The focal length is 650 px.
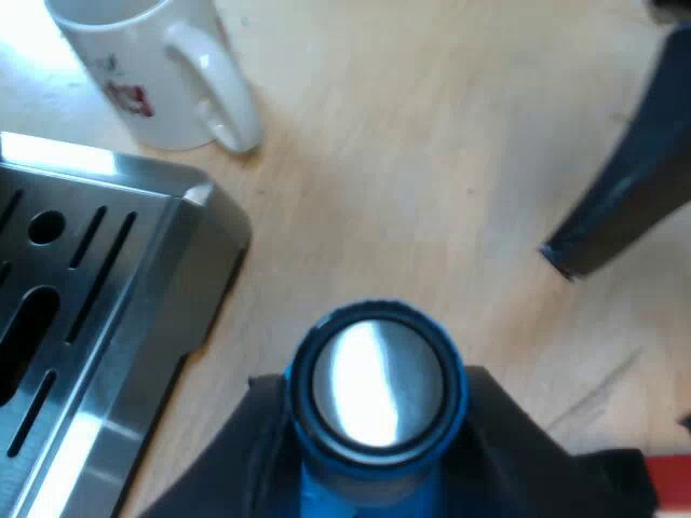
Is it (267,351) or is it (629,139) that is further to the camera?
(267,351)

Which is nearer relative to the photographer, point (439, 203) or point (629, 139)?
point (629, 139)

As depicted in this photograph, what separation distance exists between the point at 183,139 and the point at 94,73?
0.059m

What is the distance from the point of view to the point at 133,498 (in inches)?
11.96

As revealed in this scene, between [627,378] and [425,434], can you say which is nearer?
[425,434]

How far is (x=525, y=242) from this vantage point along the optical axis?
0.338 meters

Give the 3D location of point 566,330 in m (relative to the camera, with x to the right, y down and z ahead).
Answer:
(0.101, 0.026, 0.313)

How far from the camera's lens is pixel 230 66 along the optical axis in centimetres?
32.2

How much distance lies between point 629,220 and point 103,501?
228 mm

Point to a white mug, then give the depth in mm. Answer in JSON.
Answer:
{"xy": [151, 65], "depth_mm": 335}

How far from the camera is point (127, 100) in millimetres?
358

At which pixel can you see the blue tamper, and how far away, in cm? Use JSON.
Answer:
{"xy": [376, 378], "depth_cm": 9.2}

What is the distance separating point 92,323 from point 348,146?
6.94 inches

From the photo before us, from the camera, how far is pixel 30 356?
0.289 metres

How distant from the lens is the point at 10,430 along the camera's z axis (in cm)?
26.5

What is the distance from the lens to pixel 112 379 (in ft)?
0.901

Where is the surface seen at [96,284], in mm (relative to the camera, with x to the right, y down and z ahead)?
(-115, 4, 294)

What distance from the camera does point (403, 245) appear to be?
0.347m

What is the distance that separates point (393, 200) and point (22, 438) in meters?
0.212
